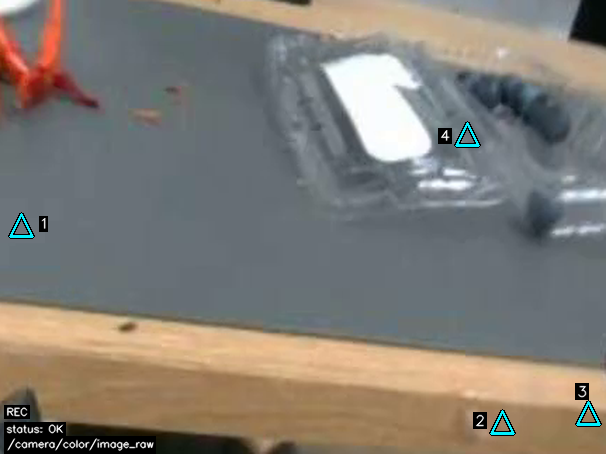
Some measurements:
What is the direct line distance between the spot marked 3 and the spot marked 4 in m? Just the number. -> 0.164
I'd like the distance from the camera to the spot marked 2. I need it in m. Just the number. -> 0.246
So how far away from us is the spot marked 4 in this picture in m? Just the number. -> 0.390
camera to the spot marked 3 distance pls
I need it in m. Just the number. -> 0.253
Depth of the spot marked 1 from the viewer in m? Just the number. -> 0.255
